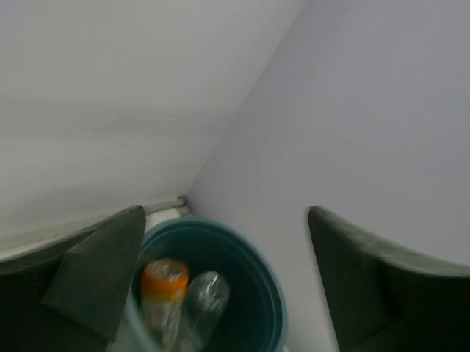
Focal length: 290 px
Q: Find the left/right offset of the bin at (x=275, y=308) relative to the tips of the gripper.
A: Right: 6.1 cm.
Q: please estimate depth for the bin at (x=275, y=308)
A: 41.0 cm.
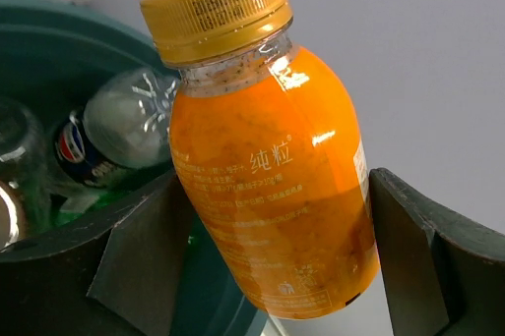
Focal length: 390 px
Q: please estimate depth for the orange bottle
A: 10.0 cm.
